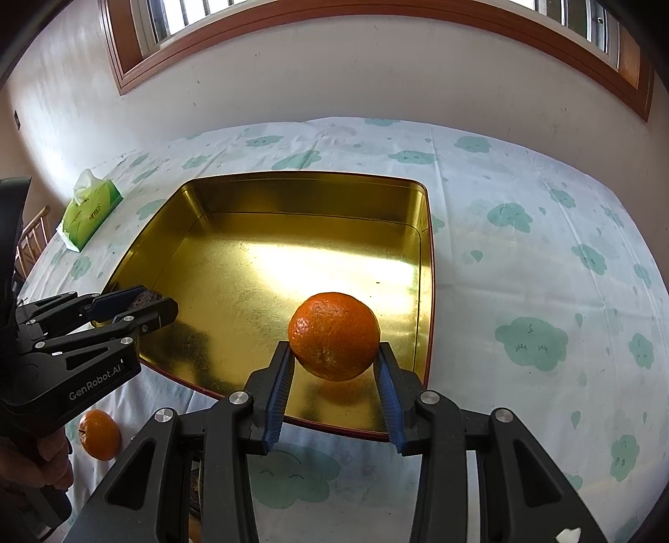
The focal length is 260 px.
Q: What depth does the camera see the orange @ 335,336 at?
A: 103 mm
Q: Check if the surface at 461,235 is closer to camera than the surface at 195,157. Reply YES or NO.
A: YES
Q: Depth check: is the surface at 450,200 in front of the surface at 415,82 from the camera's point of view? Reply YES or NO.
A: YES
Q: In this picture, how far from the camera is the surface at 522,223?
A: 217 mm
